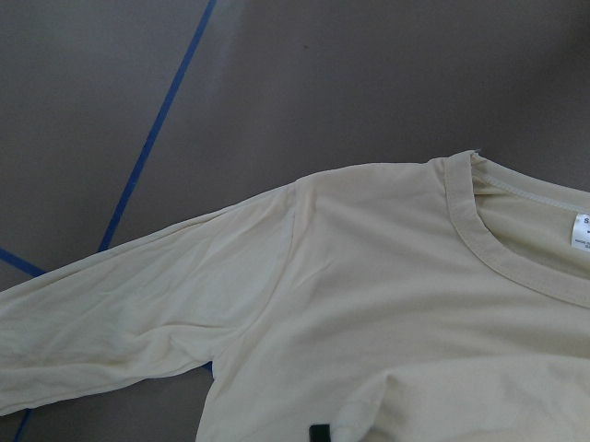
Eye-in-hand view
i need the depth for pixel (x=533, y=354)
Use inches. 10.7 in, roughly.
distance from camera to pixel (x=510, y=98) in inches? Somewhere near 12.4 in.
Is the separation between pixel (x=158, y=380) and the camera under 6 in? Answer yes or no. No
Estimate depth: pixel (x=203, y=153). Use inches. Pixel (x=203, y=153) sits about 15.3 in away.
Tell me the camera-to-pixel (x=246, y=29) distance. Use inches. Roughly 16.1 in.
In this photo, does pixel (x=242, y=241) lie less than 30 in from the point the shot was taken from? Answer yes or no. Yes
